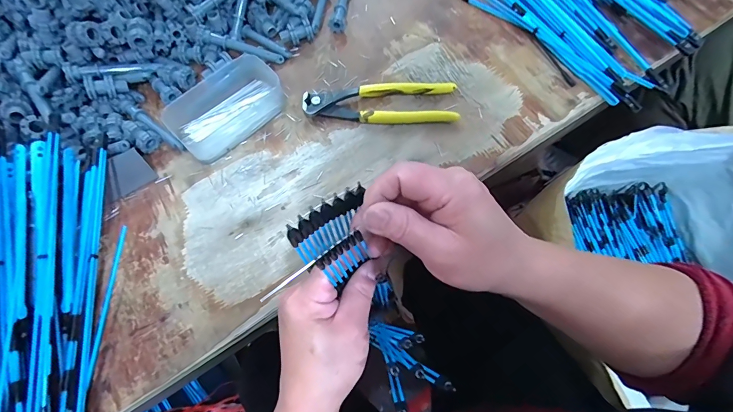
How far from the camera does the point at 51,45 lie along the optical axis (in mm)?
397

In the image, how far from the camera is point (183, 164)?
38.8 cm

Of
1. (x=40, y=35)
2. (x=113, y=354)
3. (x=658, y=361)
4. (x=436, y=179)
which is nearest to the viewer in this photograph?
(x=436, y=179)

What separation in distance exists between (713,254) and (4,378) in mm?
875

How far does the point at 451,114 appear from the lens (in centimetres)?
38.9

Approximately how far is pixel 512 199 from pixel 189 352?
0.896 m

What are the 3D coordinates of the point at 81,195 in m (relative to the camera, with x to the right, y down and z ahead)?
(-0.261, -0.010, 0.337)

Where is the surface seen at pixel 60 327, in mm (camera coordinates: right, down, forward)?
(-246, 97, 295)

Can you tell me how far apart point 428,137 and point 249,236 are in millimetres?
208

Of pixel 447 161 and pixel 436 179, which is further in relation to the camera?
pixel 447 161

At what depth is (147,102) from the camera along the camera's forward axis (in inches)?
16.73

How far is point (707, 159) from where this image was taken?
52.7cm

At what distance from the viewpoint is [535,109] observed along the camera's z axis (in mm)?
395

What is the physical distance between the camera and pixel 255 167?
1.263 ft

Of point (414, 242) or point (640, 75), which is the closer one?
point (414, 242)

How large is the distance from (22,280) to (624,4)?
0.657m

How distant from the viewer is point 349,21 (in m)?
0.463

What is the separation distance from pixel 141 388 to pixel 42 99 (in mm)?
305

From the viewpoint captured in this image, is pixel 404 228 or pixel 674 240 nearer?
pixel 404 228

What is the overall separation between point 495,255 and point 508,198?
0.862 meters

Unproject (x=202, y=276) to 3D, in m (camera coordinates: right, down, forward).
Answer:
(-0.151, 0.065, 0.340)

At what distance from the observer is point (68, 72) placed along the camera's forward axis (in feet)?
1.290

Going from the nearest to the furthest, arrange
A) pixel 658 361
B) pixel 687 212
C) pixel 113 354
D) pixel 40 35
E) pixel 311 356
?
pixel 311 356
pixel 658 361
pixel 113 354
pixel 40 35
pixel 687 212
